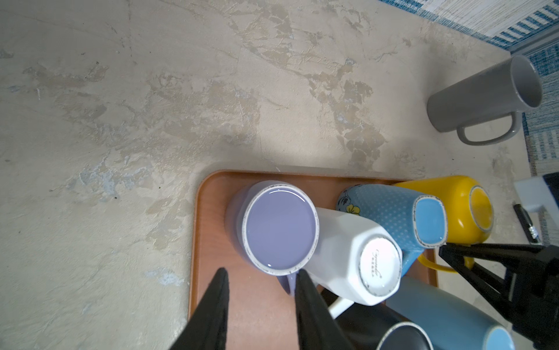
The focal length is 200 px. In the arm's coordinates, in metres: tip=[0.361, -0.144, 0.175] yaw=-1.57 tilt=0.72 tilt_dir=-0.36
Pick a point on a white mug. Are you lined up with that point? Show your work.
White mug: pixel (354, 264)
Going straight down, the gripper lands at: (240, 252)
Offset right in the image ≈ 0.091 m
Offset up in the image ≈ -0.010 m
Image right, in the arm's axes = (cos(yaw), sin(yaw)) = (cos(-1.57), sin(-1.57)) = (0.001, -1.000)
Image up, in the arm's axes = (-sin(yaw), cos(yaw)) = (1.000, 0.001)
Move = offset right × image right + offset up × image up = 0.091 × (0.001, -1.000) + (-0.010) × (1.000, 0.001) = (-0.010, -0.091) m
Target = tip + move = (0.361, -0.144) + (-0.010, -0.091) = (0.351, -0.235) m
Distance to move = √((-0.010)² + (-0.091)²) = 0.092 m
Lined up (within 0.02 m)? 0.092 ≥ 0.02, so no
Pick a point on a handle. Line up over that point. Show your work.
Handle: pixel (482, 142)
Going straight down, the gripper lands at: (240, 252)
Offset right in the image ≈ 0.407 m
Offset up in the image ≈ 0.133 m
Image right, in the arm's axes = (cos(yaw), sin(yaw)) = (cos(-1.57), sin(-1.57)) = (0.001, -1.000)
Image up, in the arm's axes = (-sin(yaw), cos(yaw)) = (1.000, 0.001)
Move = offset right × image right + offset up × image up = 0.407 × (0.001, -1.000) + 0.133 × (1.000, 0.001) = (0.133, -0.407) m
Target = tip + move = (0.361, -0.144) + (0.133, -0.407) = (0.494, -0.551) m
Distance to move = √(0.133² + (-0.407)²) = 0.428 m
Already lined up (within 0.02 m)? 0.428 ≥ 0.02, so no
